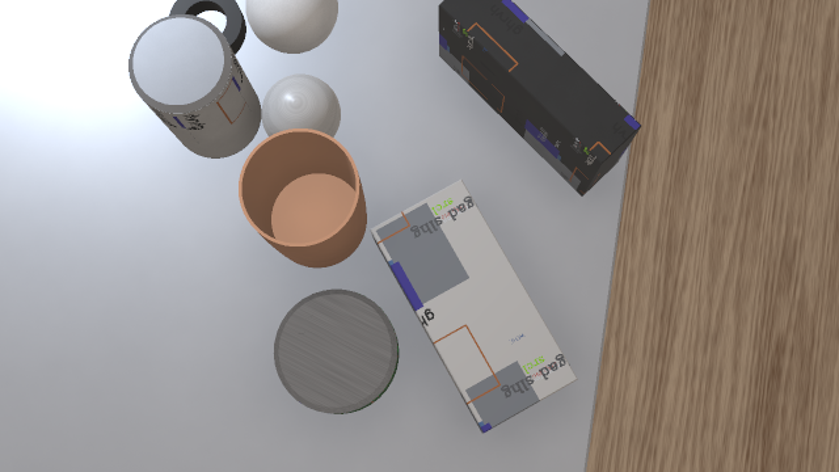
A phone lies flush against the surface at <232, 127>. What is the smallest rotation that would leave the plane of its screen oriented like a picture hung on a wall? approx. 0 degrees
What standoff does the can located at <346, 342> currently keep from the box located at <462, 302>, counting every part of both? approx. 1.8 centimetres
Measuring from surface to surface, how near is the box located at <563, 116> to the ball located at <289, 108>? approx. 8.4 centimetres
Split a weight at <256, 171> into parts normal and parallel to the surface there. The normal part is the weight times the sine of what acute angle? approx. 0 degrees
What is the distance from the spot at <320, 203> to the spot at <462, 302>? approx. 13.2 centimetres
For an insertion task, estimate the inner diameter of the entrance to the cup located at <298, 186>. approx. 7.2 centimetres
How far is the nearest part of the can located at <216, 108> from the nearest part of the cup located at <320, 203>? approx. 3.8 centimetres
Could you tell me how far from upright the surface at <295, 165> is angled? approx. 2 degrees
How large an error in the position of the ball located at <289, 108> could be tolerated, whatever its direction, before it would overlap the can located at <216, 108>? approx. 0.5 centimetres
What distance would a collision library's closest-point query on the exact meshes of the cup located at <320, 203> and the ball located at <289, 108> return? approx. 0.7 centimetres
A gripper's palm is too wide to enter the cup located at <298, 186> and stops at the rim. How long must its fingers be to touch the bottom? approx. 10.3 centimetres
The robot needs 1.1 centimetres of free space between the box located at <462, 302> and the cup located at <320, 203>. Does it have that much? no
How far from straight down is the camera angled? approx. 10 degrees
